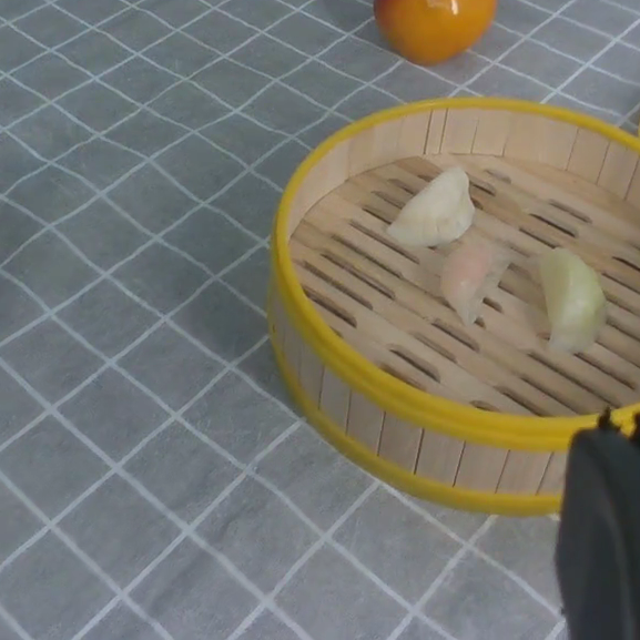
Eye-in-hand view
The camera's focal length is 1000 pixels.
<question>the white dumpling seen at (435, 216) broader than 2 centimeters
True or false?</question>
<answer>true</answer>
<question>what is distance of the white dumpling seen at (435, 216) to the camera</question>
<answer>around 54.0 centimeters</answer>
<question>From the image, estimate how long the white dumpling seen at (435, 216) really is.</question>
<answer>around 4.8 centimeters</answer>
